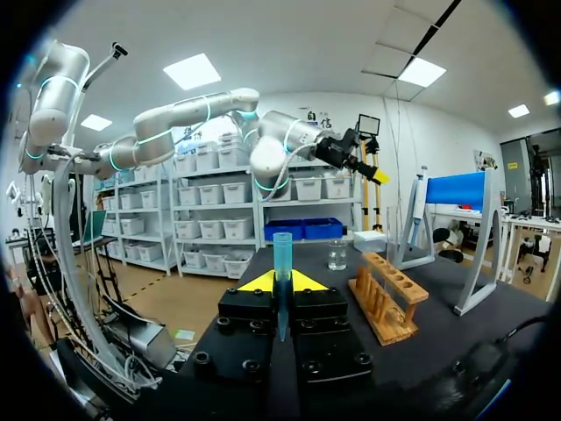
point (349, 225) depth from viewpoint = 2.50 m.
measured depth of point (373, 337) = 0.22 m.
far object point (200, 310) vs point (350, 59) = Point (350, 59).
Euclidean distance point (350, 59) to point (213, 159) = 2.11 m.
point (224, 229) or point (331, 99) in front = Point (224, 229).
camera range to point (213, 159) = 2.08 m.
